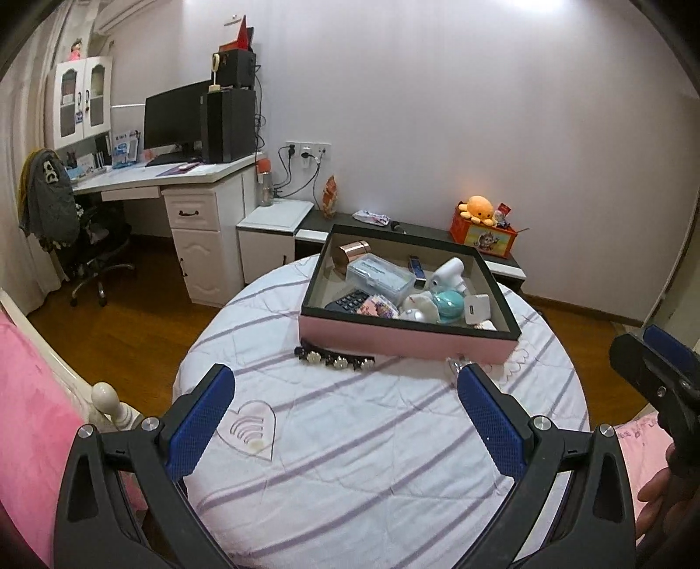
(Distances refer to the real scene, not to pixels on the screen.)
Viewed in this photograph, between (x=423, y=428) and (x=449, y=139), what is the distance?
1405 mm

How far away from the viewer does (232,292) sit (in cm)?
131.2

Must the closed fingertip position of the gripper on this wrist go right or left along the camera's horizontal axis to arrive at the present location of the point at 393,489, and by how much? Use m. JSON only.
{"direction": "right", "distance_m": 0.045}

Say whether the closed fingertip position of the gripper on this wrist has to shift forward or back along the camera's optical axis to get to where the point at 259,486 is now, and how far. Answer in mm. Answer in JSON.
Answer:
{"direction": "forward", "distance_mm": 52}

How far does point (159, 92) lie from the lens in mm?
1116

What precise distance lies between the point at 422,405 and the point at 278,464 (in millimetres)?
164

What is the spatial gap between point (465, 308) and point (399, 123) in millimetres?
1209

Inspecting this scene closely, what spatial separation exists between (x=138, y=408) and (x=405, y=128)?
1834mm

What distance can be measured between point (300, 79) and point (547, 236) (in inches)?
69.16

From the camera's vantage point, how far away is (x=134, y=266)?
1485mm

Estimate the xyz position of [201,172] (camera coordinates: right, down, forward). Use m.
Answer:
(-0.607, -0.495, 0.957)

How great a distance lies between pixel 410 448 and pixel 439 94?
1.48 m

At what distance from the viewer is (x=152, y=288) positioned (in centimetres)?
141.3

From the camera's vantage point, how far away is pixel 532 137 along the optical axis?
1058 mm

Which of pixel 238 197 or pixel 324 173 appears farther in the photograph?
pixel 324 173

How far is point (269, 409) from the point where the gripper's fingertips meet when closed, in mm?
166

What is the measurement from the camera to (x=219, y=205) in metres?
1.04

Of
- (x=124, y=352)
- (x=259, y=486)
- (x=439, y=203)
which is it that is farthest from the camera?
(x=439, y=203)

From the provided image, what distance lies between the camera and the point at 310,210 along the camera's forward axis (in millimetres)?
1489

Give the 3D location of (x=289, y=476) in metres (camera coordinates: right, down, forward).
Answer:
(-0.048, 0.168, 0.195)

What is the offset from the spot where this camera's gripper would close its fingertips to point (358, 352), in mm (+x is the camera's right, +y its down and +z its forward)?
(18, 43, 194)

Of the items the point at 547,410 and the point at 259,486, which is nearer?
the point at 259,486

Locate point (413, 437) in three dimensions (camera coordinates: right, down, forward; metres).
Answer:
(0.071, 0.151, 0.236)

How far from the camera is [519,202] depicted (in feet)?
4.26

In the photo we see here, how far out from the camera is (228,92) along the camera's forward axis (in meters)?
0.89

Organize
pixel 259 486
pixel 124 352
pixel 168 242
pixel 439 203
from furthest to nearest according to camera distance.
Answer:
pixel 168 242
pixel 439 203
pixel 124 352
pixel 259 486

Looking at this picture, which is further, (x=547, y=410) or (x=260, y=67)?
(x=260, y=67)
